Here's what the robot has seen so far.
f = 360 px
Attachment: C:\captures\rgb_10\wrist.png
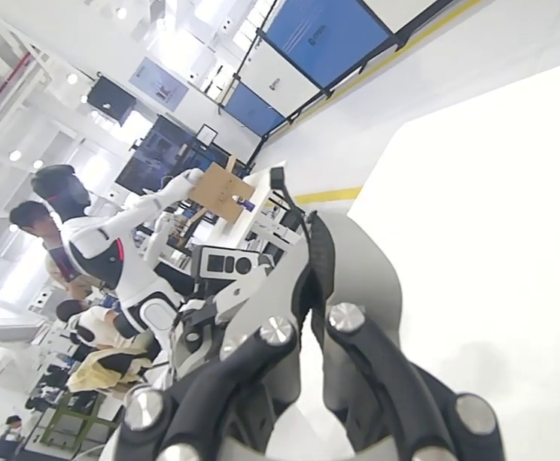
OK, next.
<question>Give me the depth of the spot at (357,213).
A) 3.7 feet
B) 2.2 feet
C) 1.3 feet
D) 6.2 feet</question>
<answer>B</answer>
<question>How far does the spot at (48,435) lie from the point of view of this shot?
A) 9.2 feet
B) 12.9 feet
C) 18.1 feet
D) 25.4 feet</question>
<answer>B</answer>
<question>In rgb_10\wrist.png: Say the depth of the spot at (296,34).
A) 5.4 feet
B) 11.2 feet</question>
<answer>B</answer>
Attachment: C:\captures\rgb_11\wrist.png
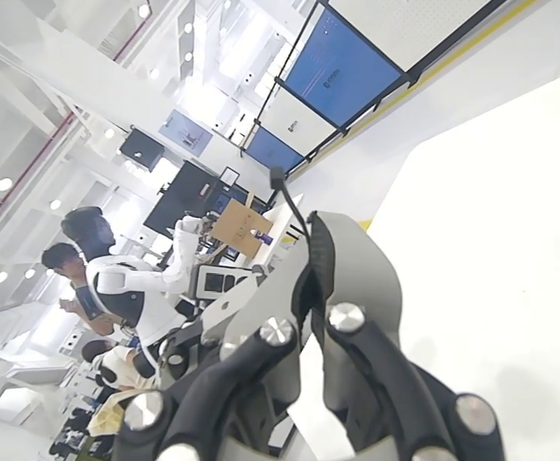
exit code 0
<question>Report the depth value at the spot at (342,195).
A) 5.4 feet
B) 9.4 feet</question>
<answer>B</answer>
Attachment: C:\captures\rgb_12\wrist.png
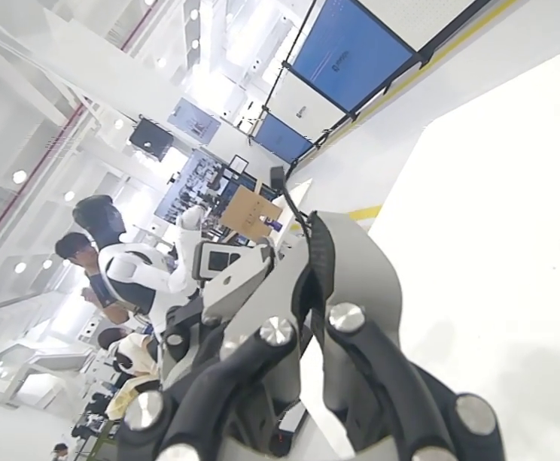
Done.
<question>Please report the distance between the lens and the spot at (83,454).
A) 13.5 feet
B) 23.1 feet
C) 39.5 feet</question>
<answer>A</answer>
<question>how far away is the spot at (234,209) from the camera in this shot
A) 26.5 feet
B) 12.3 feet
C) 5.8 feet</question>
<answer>C</answer>
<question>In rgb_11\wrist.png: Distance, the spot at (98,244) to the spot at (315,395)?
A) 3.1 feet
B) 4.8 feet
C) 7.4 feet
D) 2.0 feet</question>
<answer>B</answer>
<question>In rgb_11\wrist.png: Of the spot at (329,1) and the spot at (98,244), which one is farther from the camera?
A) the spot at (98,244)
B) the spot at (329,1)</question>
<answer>B</answer>
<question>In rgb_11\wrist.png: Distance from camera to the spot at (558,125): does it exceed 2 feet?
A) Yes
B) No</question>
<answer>B</answer>
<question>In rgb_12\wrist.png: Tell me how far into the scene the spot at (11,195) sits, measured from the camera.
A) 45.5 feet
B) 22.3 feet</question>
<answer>B</answer>
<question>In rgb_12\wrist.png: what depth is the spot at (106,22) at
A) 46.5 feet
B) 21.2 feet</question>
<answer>B</answer>
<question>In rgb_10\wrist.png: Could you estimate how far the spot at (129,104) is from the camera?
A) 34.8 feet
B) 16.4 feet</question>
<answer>B</answer>
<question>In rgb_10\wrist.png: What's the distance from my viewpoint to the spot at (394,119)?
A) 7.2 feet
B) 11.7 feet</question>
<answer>A</answer>
